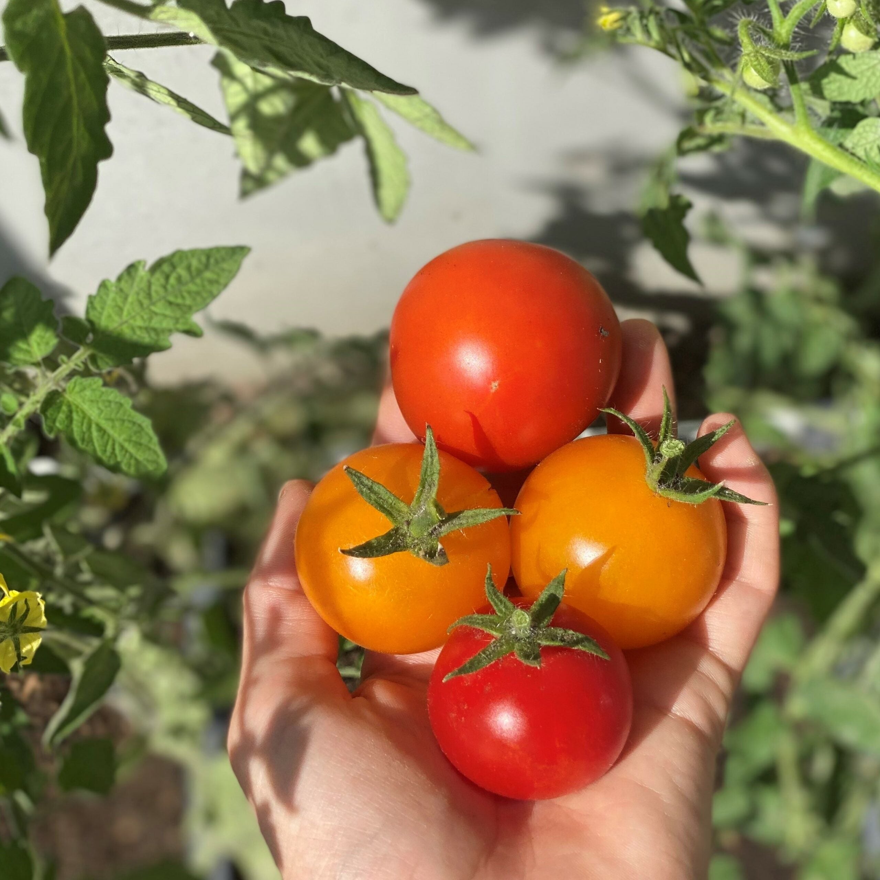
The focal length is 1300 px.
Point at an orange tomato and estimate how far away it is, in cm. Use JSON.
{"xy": [396, 577], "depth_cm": 29.2}
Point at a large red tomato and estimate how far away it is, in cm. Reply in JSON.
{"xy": [503, 352], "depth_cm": 30.6}
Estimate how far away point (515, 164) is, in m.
0.432
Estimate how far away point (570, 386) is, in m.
0.312
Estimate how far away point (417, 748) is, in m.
0.314
